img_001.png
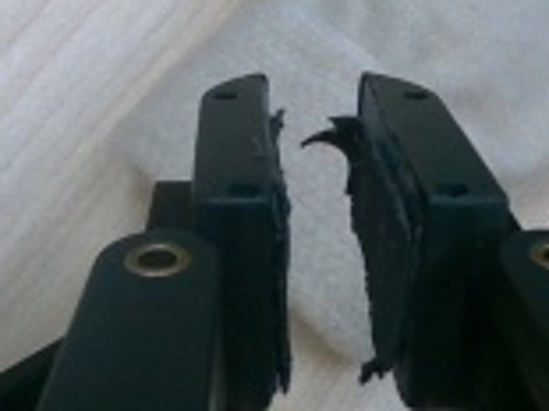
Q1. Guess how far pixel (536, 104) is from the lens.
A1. 7.7 inches

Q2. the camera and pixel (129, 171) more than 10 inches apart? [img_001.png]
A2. no

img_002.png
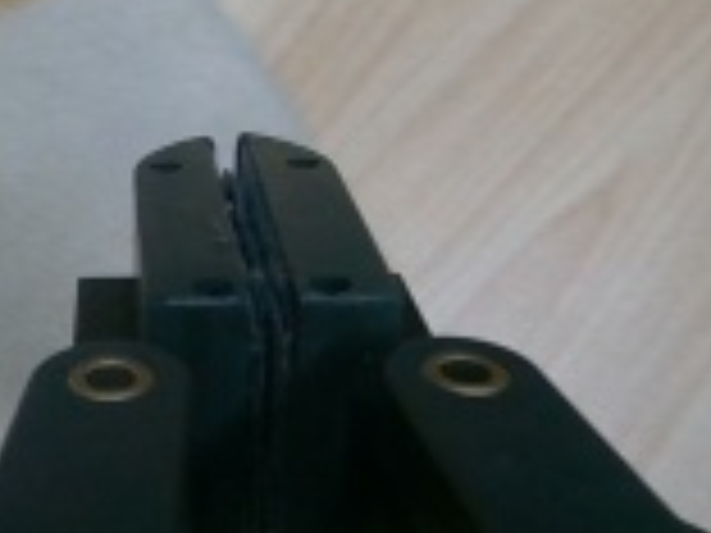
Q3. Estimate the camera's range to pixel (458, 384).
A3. 3.1 inches

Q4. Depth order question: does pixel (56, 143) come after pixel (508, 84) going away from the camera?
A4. no

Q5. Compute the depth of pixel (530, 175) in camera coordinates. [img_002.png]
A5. 8.3 inches

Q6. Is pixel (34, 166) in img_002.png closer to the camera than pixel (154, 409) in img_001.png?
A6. no

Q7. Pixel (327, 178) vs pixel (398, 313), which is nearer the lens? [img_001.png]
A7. pixel (398, 313)

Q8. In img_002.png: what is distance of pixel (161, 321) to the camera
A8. 3.2 inches

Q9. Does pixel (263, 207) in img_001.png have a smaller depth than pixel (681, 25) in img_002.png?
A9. yes

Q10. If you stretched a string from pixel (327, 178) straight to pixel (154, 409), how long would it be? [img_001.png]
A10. 4.6 inches

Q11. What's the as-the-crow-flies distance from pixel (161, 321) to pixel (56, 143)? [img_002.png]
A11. 4.3 inches

